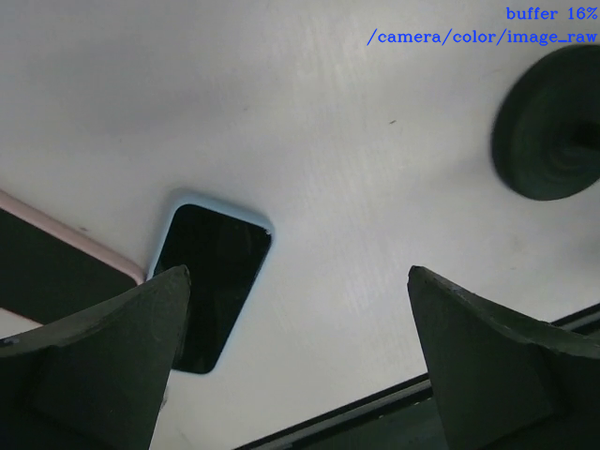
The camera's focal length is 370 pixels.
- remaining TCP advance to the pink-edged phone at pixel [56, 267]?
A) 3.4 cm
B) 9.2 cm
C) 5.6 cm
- C
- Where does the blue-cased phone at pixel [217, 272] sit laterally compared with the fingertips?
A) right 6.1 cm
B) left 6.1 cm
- B
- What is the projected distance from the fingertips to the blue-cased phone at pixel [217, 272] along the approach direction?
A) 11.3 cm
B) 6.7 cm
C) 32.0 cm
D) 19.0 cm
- B
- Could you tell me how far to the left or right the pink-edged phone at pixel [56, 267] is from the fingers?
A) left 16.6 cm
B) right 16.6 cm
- A
